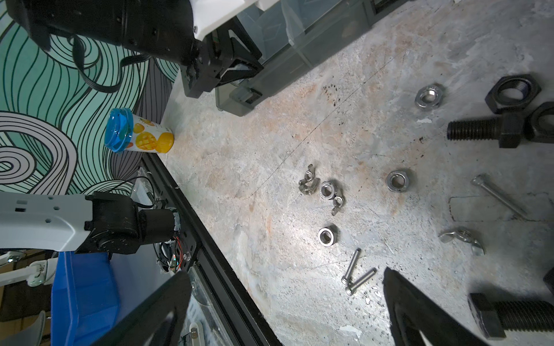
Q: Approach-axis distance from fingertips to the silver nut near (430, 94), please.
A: Approx. 13.0 centimetres.
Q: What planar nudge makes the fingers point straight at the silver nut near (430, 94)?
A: Slide 13.7 centimetres to the right and 6.7 centimetres up.
